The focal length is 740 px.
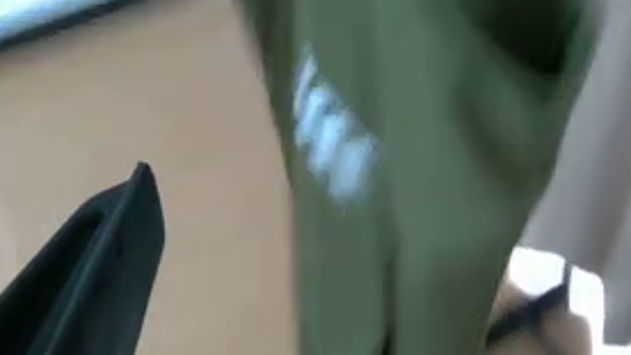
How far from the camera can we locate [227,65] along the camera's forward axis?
1.779 metres

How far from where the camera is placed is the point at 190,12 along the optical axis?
192.5cm

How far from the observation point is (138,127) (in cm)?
166.1

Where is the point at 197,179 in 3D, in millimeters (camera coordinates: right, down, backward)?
(-234, 9, -1538)

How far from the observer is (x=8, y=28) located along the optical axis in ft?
6.161

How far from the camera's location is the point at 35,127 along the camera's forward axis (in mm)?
1696

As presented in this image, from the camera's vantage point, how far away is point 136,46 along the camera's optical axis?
185.3 centimetres

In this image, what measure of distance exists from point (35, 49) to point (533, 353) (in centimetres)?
138.1

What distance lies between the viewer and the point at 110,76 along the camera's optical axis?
1.787 meters

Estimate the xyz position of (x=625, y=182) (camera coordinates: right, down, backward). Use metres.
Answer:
(0.441, 0.007, -1.026)

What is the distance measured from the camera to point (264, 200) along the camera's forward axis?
1.480m

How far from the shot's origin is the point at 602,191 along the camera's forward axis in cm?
113.2

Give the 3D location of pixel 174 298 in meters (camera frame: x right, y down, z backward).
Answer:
(-0.247, 0.218, -1.337)

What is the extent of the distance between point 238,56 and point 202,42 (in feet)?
0.350
